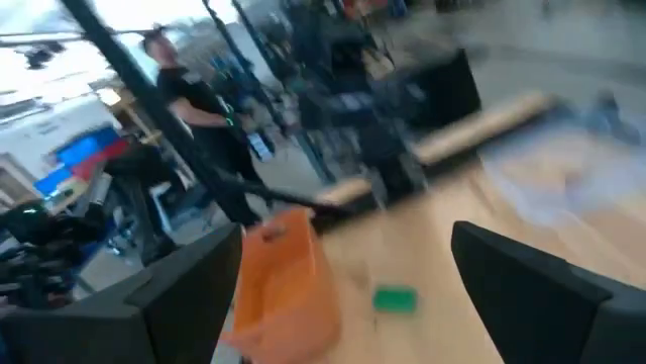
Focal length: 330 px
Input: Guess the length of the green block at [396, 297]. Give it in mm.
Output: 71 mm.
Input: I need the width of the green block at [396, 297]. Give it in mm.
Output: 40 mm.
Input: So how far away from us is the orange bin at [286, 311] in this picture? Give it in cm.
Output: 43.6 cm.
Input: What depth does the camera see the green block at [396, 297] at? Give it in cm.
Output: 51.3 cm.
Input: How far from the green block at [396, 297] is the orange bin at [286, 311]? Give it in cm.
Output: 18.2 cm.
